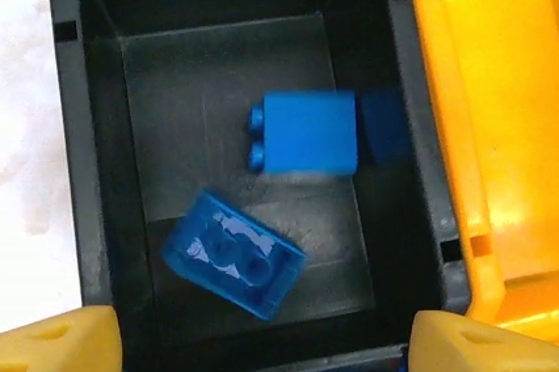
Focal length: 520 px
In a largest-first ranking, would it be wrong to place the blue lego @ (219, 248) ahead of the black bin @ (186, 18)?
Yes

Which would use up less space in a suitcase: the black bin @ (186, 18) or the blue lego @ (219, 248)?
The blue lego

